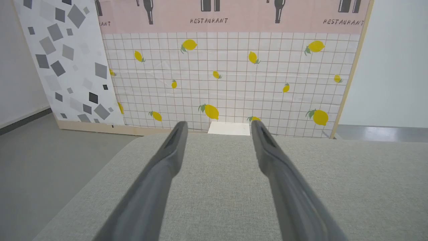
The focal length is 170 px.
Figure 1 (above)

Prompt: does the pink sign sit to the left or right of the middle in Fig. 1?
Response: left

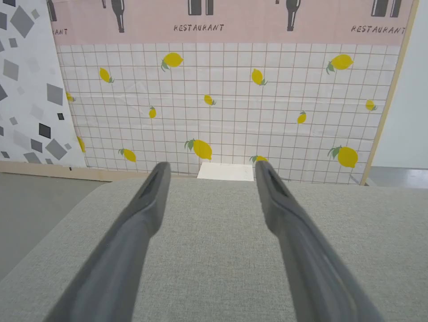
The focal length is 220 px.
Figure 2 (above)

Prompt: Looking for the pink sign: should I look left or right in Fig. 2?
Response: left

